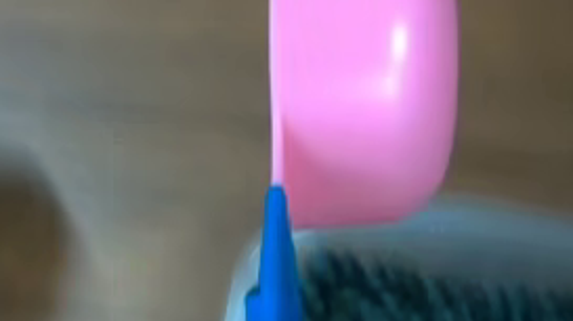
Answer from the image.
Between the spot at x=500, y=191 and the spot at x=387, y=303, the lens is nearest to the spot at x=387, y=303.
In the real scene, the spot at x=177, y=133 and the spot at x=500, y=191 are separated by 16.0 cm, point to point.
The spot at x=177, y=133 sits 34.6 cm from the camera.
The camera is separated from the spot at x=204, y=196 by 33.2 cm.
A string stretched from the spot at x=204, y=196 to the spot at x=387, y=303 would measure 11.3 cm.
Between the spot at x=7, y=133 and the spot at x=511, y=166, the distance is 25.5 cm.
Measured from the camera, the spot at x=511, y=166 is 32.0 cm away.
